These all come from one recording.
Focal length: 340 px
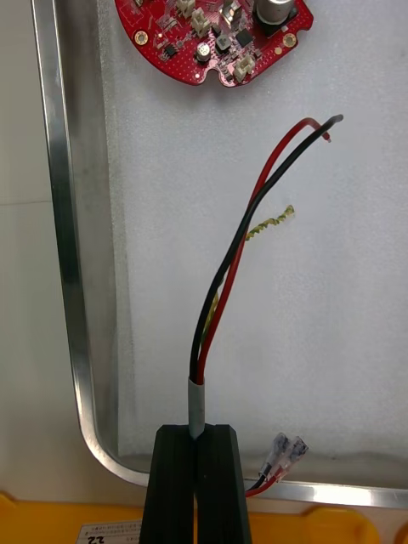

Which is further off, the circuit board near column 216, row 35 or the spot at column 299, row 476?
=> The spot at column 299, row 476
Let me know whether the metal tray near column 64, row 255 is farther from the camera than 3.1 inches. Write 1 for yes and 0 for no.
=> 1
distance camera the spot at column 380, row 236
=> About 6.7 inches
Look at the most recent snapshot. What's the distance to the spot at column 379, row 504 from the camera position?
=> About 6.7 inches
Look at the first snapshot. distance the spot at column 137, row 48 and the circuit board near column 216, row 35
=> About 1.4 inches
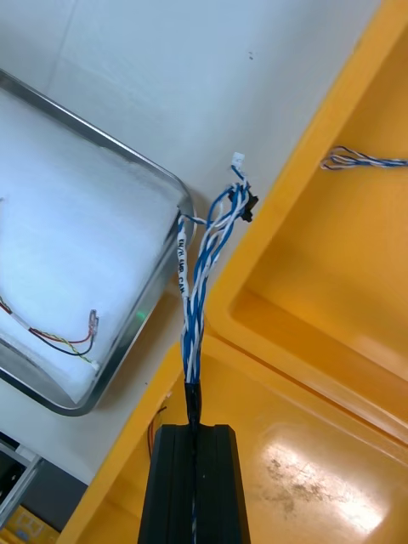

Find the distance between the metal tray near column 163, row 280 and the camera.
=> About 10.5 inches
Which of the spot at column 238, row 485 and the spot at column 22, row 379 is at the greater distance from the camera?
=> The spot at column 22, row 379
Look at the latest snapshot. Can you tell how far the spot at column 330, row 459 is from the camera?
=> About 12.5 inches
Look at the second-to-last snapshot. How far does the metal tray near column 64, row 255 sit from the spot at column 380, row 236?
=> About 6.3 inches
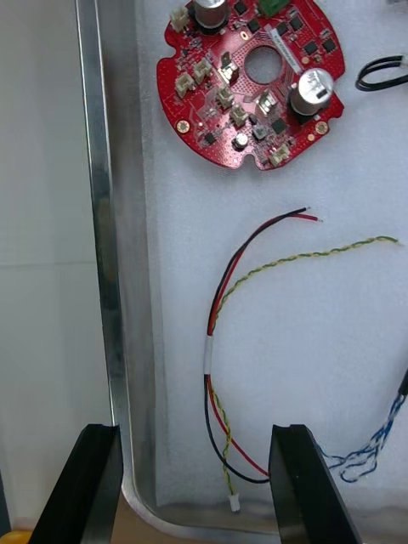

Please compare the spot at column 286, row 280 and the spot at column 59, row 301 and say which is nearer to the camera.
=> The spot at column 286, row 280
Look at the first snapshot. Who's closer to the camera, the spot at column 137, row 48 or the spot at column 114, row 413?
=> The spot at column 137, row 48
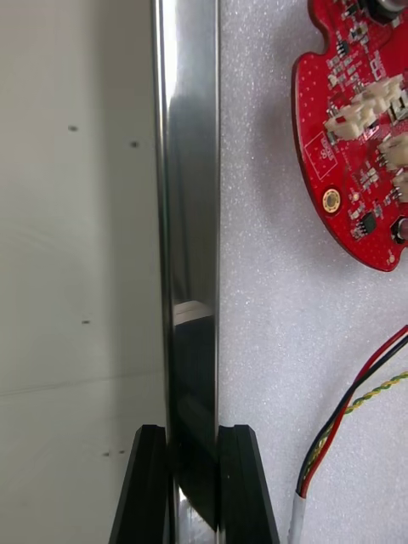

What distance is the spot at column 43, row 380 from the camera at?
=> About 5.0 inches
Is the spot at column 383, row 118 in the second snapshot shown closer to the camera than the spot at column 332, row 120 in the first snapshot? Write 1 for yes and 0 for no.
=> 0
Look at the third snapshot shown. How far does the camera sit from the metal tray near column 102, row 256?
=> About 6.7 inches
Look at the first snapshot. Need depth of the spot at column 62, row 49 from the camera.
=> About 5.9 inches
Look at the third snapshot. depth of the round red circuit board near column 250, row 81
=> About 6.4 inches
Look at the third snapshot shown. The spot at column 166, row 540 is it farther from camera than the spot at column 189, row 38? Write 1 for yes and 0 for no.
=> 1
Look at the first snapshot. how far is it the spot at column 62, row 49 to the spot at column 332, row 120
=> About 5.1 inches
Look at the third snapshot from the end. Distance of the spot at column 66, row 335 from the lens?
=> About 12.9 inches
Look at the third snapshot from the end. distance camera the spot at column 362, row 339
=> About 11.1 inches
